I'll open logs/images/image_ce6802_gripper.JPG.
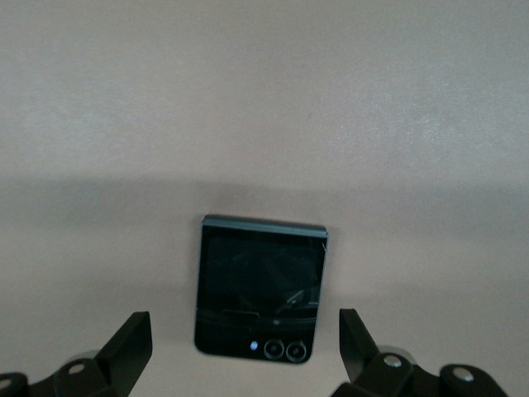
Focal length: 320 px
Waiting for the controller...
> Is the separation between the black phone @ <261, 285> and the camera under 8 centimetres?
No.
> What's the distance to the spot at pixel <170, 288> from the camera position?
20.4 centimetres.
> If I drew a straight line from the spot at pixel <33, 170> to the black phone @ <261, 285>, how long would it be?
15.8 centimetres.
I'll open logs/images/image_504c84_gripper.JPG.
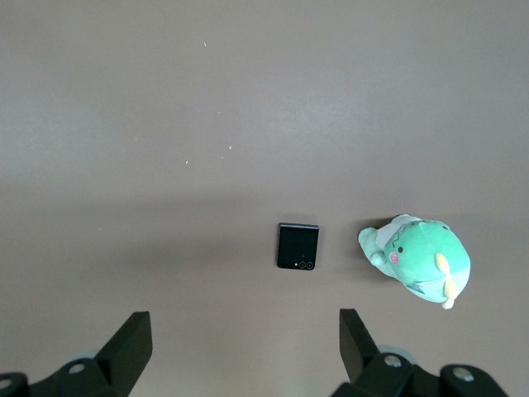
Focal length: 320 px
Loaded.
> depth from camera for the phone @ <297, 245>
58.5 centimetres.
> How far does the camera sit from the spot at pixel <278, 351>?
62.9 centimetres.
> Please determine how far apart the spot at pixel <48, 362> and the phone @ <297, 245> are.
55.5 centimetres.
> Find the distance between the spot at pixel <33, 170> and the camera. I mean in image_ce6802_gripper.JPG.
19.7 centimetres.
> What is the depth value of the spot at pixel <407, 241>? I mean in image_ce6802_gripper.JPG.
19.6 centimetres.
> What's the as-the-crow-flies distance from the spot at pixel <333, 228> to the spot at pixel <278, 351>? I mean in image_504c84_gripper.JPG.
27.0 centimetres.
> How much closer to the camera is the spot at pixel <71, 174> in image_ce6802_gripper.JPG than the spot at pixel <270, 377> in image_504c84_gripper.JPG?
44.1 centimetres.
